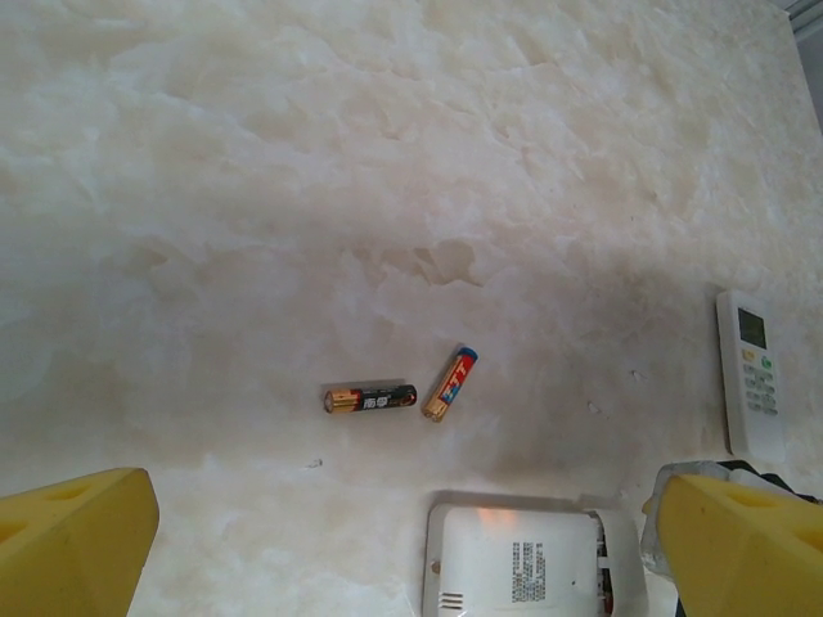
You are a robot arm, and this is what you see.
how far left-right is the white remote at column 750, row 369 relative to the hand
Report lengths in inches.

That's 10.2 inches right.

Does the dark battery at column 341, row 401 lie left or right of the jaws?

Left!

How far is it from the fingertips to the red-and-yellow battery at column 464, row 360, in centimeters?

16.7 centimeters in a straight line.

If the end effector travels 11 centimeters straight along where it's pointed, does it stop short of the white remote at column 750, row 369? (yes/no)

yes

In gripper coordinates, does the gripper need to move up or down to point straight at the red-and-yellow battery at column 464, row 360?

It's down in the gripper's frame.

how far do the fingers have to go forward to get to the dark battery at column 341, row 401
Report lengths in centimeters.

Something like 11.1 centimeters.

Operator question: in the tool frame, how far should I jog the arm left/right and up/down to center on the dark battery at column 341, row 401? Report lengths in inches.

Move the gripper 1.1 inches left and 2.3 inches down.

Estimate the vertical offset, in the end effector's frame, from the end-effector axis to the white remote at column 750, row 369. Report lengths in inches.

The gripper should go 5.2 inches down.

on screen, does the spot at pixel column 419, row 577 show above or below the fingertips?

The spot at pixel column 419, row 577 appears below the fingertips in the 2D image.

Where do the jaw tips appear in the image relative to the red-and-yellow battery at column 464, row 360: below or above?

The jaw tips appear below the red-and-yellow battery at column 464, row 360 in the image.

